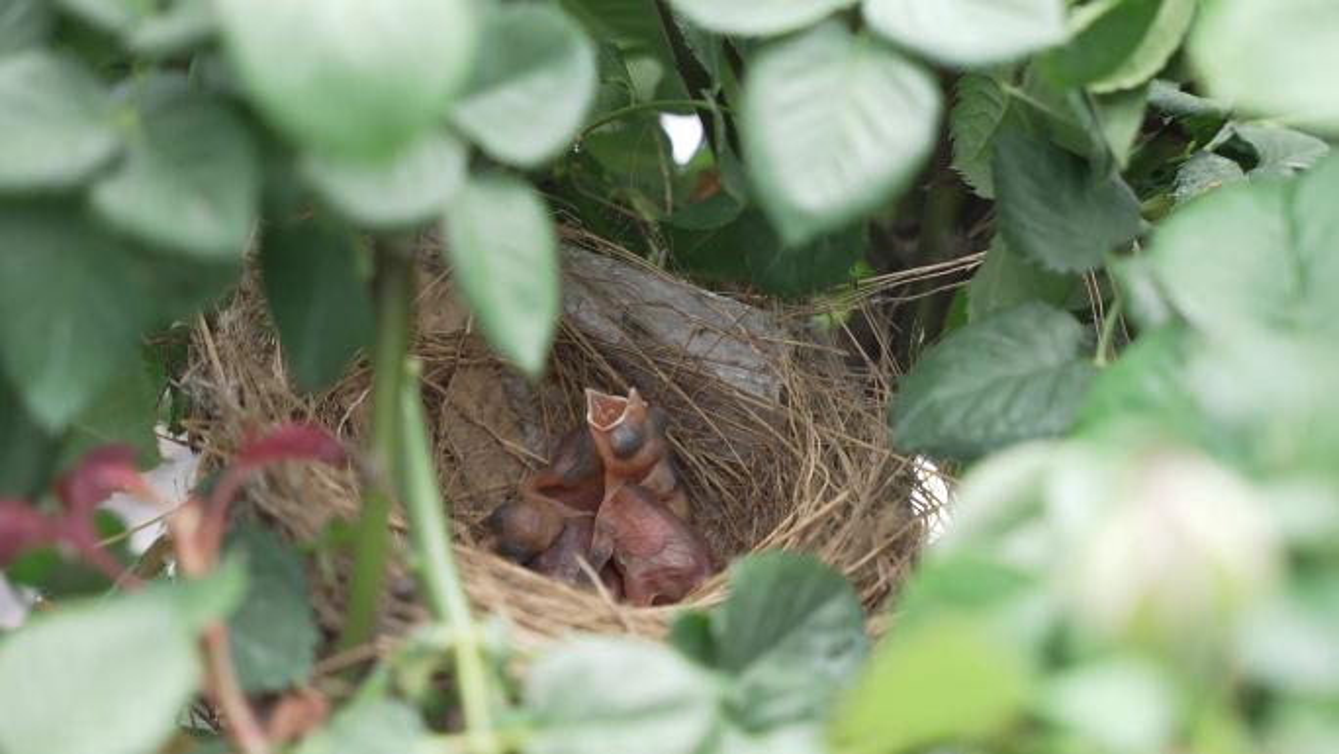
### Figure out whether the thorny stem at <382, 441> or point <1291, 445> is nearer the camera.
point <1291, 445>

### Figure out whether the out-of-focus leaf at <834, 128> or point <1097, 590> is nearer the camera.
point <1097, 590>

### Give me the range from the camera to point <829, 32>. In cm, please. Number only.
35.6

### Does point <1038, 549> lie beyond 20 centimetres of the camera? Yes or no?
Yes

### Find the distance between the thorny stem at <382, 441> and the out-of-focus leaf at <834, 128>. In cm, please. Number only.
8.0

